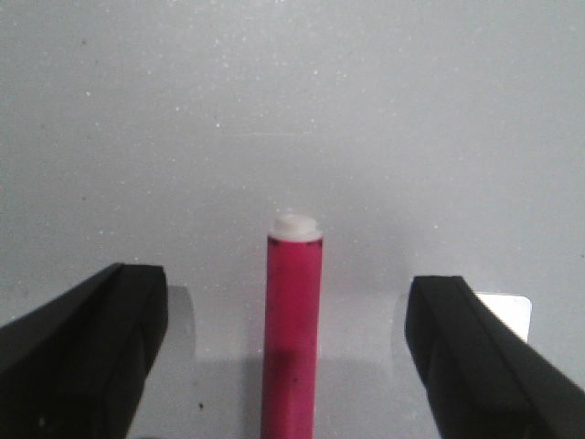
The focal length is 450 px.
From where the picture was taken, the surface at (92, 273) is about 0.14 metres away.
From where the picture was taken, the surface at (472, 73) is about 0.13 metres away.
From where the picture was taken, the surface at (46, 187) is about 0.14 metres away.
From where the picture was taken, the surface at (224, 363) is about 0.14 metres away.
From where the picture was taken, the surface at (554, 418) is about 0.07 metres away.
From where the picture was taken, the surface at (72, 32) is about 0.13 metres away.
